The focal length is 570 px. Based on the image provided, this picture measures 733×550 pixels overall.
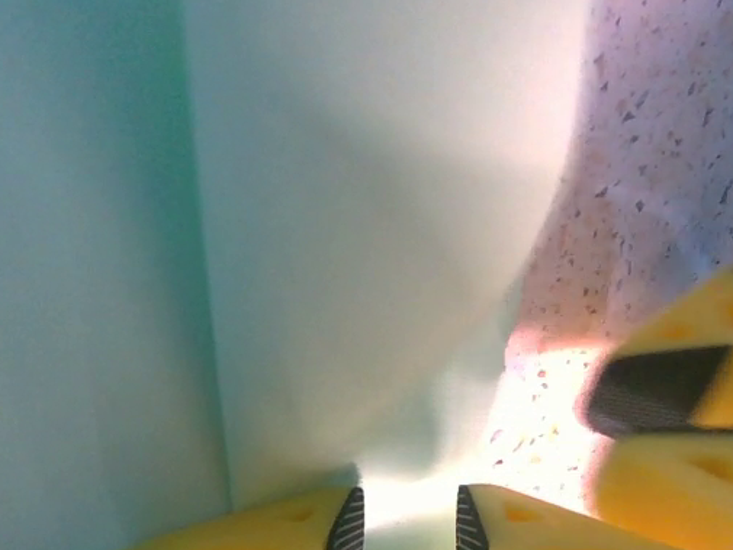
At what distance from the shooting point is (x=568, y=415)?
12.1 cm

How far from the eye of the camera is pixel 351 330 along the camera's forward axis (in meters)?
0.078

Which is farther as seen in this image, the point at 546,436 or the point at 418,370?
the point at 546,436

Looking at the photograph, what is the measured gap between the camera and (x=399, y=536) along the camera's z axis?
0.333ft

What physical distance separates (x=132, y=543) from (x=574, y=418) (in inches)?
3.64

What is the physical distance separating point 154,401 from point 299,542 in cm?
2.4

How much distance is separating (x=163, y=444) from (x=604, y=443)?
0.110 meters

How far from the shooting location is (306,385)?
7.7cm

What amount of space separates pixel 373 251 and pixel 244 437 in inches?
1.18

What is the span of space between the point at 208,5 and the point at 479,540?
68 millimetres

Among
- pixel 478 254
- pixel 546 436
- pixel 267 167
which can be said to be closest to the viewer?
pixel 267 167

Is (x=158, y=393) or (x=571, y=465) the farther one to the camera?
(x=571, y=465)

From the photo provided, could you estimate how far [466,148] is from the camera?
0.078 metres

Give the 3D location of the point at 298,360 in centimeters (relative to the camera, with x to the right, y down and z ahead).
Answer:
(-0.9, 1.1, 7.5)

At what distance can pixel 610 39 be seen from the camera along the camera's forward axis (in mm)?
86

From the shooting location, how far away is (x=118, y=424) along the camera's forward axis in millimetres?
64

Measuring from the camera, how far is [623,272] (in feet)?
0.369

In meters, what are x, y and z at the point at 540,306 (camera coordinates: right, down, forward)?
(0.032, 0.006, 0.101)

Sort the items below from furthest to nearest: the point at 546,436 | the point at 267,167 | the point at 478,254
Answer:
the point at 546,436
the point at 478,254
the point at 267,167

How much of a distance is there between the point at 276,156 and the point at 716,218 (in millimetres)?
111

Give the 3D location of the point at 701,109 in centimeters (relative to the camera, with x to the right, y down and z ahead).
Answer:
(6.5, -3.2, 10.7)

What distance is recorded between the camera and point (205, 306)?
65mm
